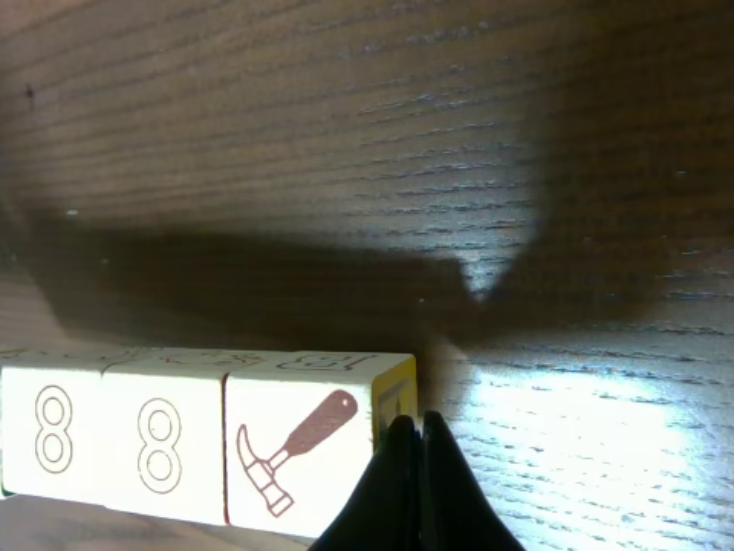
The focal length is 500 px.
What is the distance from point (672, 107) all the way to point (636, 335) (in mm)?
41

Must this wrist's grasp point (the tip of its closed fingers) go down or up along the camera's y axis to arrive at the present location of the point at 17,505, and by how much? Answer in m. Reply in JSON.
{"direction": "down", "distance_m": 0.081}

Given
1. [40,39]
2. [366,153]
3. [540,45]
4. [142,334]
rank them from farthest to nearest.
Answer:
[142,334] → [40,39] → [366,153] → [540,45]

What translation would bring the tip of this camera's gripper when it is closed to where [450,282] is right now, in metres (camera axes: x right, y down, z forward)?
(0.010, -0.033, 0.009)

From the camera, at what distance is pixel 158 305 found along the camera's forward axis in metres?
0.152

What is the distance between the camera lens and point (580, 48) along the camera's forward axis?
7.9cm

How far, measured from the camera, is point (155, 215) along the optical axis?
5.51 inches

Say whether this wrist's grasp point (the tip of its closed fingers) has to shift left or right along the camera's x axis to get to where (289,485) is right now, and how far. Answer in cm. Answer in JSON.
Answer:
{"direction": "left", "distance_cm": 2.2}

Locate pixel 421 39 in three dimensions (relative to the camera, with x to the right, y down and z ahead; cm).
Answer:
(1.0, -4.4, 9.1)

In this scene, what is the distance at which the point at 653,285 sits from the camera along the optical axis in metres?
0.085

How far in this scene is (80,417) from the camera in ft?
0.388

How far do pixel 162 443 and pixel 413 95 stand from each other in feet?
0.288

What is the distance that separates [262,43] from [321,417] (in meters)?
0.078

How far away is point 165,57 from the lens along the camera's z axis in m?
0.121

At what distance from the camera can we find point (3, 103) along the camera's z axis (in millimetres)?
156

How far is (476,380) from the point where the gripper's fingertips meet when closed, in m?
0.025

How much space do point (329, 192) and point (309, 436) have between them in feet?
0.169

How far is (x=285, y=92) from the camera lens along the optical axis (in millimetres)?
108

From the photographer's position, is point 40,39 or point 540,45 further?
point 40,39

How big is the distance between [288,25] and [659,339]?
0.313 ft

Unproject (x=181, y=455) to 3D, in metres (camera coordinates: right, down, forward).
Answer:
(-0.038, 0.037, 0.106)

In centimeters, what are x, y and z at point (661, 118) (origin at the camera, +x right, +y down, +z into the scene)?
(4.8, -2.5, 7.6)

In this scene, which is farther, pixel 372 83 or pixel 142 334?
pixel 142 334

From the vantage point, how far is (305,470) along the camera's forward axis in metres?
0.094

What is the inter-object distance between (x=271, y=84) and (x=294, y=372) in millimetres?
62

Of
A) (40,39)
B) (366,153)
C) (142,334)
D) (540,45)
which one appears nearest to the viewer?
(540,45)
